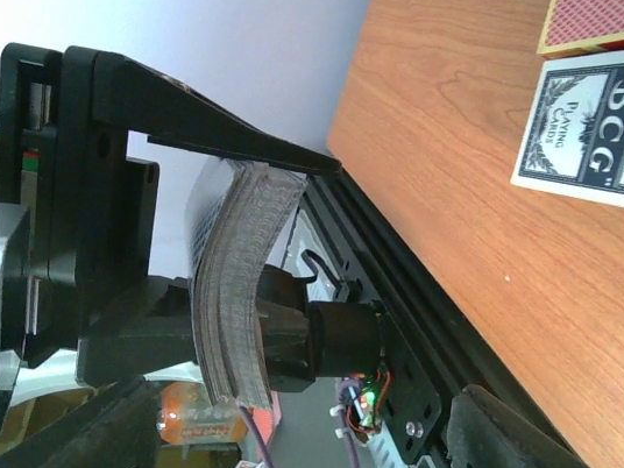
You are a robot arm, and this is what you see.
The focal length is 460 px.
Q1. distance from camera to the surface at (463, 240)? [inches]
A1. Somewhere near 12.1 inches.

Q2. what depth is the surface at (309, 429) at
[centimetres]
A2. Roughly 52.2 centimetres.

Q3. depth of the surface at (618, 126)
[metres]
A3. It's roughly 0.194 metres from the lens.

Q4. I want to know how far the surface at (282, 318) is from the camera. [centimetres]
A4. 17.3 centimetres, roughly.

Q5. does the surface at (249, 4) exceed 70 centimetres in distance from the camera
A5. no

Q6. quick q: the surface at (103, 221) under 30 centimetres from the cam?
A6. yes

